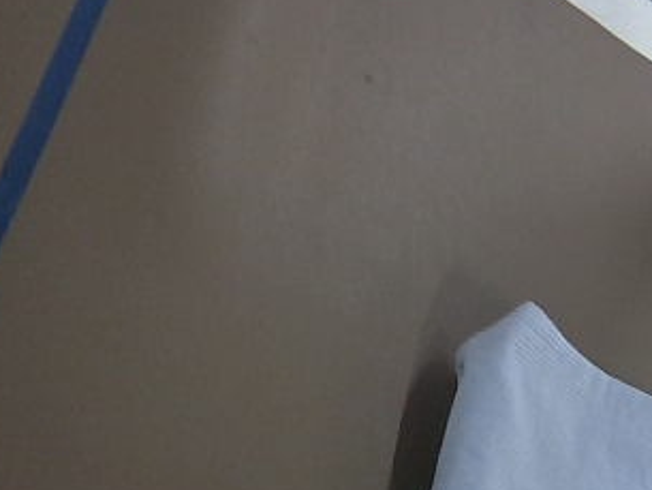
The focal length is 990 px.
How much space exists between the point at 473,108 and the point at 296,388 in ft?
0.579

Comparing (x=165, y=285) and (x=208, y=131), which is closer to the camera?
(x=165, y=285)

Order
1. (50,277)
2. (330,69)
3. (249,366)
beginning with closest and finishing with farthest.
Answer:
1. (50,277)
2. (249,366)
3. (330,69)

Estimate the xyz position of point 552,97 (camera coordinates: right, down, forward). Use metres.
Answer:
(0.118, -0.077, 0.522)

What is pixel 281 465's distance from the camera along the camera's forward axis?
0.385 metres

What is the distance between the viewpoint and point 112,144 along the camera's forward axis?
38.9 cm

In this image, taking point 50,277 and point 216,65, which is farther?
point 216,65

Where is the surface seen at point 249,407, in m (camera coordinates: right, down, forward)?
(-0.030, 0.063, 0.386)

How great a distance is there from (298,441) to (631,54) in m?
0.313

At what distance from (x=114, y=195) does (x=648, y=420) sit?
0.285 m

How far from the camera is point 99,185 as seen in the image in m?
0.382

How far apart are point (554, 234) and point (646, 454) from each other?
121 mm

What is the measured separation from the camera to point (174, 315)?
0.382 meters

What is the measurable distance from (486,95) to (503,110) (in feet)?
0.039

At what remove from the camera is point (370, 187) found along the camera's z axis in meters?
0.446

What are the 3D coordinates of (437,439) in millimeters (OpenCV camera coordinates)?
(48, 85, 427)

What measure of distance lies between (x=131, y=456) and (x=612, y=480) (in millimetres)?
237

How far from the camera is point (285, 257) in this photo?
413 mm

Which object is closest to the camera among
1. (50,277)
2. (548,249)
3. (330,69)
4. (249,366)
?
(50,277)

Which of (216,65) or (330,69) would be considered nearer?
(216,65)

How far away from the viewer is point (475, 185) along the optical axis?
0.479 metres

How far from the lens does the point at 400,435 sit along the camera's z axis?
41.8cm

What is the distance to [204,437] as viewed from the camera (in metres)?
0.373
